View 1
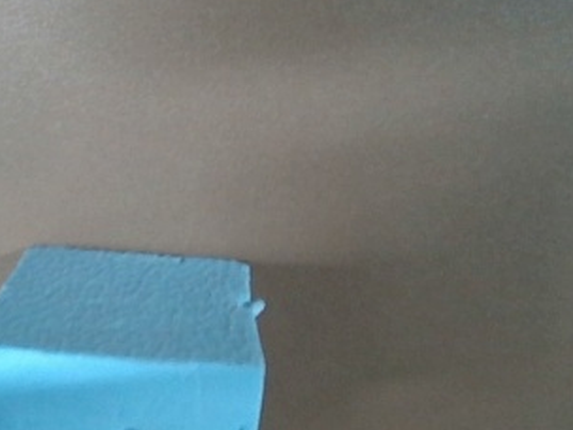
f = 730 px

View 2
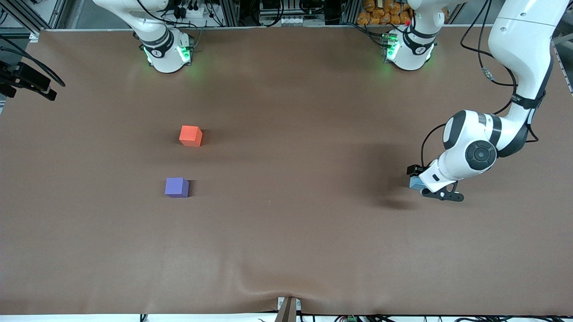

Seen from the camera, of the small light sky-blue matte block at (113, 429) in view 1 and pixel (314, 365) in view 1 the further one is pixel (314, 365) in view 1.
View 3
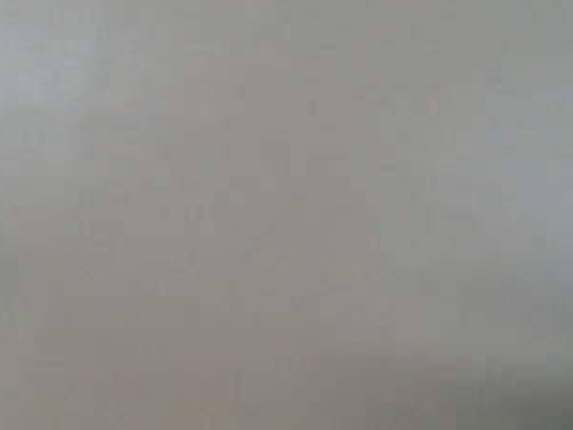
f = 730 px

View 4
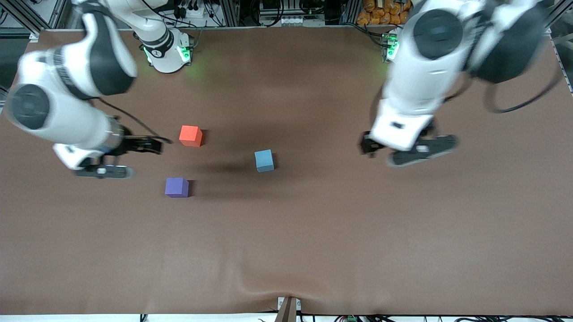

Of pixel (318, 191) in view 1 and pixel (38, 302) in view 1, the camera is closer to pixel (38, 302) in view 1.
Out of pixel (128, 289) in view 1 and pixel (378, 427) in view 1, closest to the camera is pixel (128, 289) in view 1.
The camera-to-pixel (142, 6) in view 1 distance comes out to 172 mm.
